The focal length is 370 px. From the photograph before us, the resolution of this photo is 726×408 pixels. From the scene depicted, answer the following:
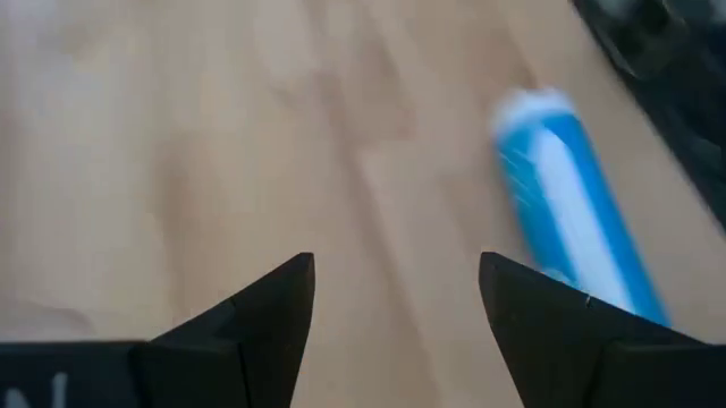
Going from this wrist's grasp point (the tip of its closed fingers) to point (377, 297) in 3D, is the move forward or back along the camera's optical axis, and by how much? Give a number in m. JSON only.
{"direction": "forward", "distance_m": 0.113}

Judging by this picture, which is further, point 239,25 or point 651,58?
point 239,25

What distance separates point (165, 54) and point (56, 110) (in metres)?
0.094

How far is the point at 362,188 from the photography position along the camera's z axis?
247 millimetres

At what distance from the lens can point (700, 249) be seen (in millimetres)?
219

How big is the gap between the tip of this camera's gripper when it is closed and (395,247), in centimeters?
12.3

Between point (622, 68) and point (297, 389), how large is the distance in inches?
11.93

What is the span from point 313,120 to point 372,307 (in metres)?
0.138

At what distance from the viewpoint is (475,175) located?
0.244 meters

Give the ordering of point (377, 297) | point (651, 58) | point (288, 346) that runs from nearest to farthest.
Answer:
point (288, 346), point (377, 297), point (651, 58)

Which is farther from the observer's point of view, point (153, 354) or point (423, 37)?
point (423, 37)

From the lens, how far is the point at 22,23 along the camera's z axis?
32.1 centimetres

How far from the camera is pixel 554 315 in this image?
71 millimetres

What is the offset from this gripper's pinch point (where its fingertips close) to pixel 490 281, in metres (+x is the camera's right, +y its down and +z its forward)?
(0.023, 0.001, -0.011)

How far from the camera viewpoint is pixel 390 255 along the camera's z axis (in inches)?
9.07

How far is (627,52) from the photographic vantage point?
0.257 m

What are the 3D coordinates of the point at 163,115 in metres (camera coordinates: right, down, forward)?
(-0.154, -0.070, 0.278)

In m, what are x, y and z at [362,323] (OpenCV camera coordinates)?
(-0.002, 0.069, 0.218)

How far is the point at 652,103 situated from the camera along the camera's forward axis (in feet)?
0.813

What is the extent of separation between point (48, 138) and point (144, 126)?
0.250ft

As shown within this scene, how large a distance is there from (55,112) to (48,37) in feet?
0.268

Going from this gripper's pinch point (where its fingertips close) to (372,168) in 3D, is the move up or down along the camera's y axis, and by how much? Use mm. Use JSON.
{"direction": "up", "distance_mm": 46}

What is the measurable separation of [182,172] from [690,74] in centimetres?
35.2

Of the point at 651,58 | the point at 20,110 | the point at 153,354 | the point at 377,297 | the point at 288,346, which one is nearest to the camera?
the point at 153,354

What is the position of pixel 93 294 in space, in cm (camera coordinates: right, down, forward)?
(-17.6, 5.6, 23.5)

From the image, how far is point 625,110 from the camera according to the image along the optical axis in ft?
0.829

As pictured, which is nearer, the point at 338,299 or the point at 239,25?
the point at 338,299
